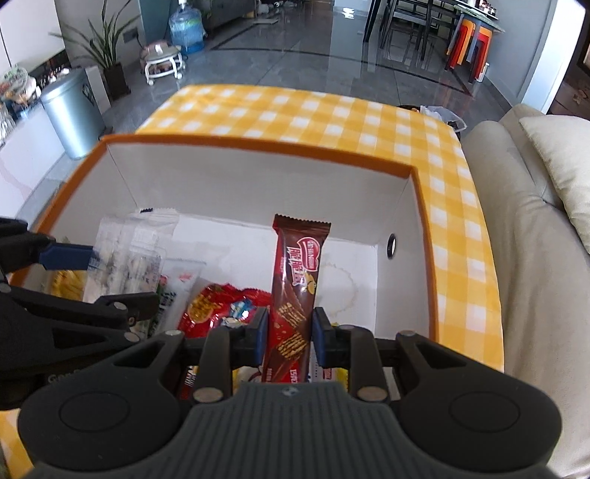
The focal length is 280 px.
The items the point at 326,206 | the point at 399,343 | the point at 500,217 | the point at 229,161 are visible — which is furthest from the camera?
the point at 500,217

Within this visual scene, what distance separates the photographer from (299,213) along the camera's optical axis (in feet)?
0.886

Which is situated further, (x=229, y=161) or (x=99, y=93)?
(x=99, y=93)

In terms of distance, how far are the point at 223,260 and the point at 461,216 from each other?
0.305 metres

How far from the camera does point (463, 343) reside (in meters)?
0.233

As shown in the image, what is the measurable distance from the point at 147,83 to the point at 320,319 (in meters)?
1.953

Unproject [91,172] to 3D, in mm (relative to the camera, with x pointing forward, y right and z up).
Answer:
(213, -196, 67)

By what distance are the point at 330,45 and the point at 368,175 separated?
92.67 inches

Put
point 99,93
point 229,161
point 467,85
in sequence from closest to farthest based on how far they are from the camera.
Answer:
point 229,161, point 99,93, point 467,85

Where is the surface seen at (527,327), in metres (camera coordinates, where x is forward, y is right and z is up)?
(0.315, 0.371, -0.136)

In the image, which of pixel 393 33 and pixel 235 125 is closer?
pixel 235 125

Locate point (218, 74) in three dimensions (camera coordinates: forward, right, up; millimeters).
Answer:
(1489, -476, 1040)

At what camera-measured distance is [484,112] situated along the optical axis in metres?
1.513

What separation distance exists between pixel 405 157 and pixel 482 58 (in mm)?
2352

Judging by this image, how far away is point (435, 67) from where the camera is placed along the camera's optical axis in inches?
74.82

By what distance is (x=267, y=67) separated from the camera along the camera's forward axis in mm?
1550

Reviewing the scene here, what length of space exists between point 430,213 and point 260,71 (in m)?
1.610

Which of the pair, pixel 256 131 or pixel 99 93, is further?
pixel 99 93

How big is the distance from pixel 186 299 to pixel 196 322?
2.3 cm

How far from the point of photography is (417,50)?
2122 mm

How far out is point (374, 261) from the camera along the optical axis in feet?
0.924

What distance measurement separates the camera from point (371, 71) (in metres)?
1.631

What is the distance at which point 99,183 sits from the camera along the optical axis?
0.748 feet
